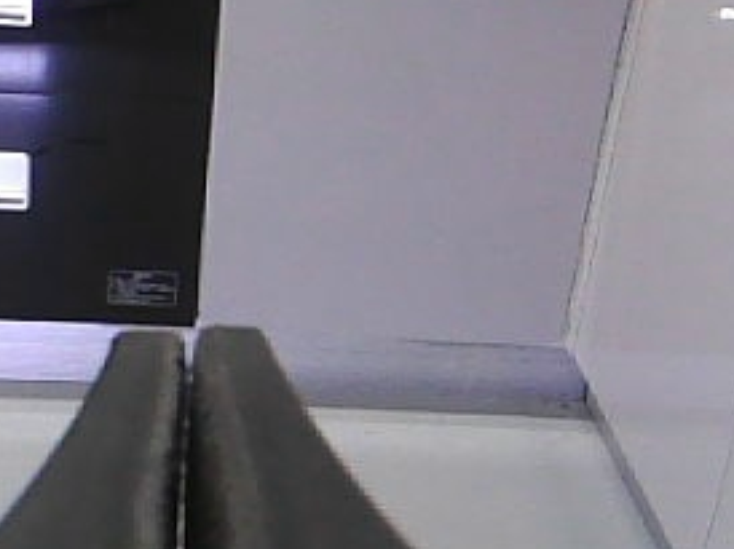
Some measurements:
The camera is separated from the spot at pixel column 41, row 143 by 1.5 m.
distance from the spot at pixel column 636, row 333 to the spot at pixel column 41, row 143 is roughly 0.7 m
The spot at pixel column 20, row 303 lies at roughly 1.6 m from the camera.
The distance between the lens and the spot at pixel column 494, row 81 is 1.6 m.
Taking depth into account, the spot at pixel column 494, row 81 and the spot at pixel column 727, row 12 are 0.3 m apart.
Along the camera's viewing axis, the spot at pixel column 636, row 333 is 1.5 m out.
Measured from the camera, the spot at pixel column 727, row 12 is 1.3 m away.
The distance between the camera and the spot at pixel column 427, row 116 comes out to 1.6 m.
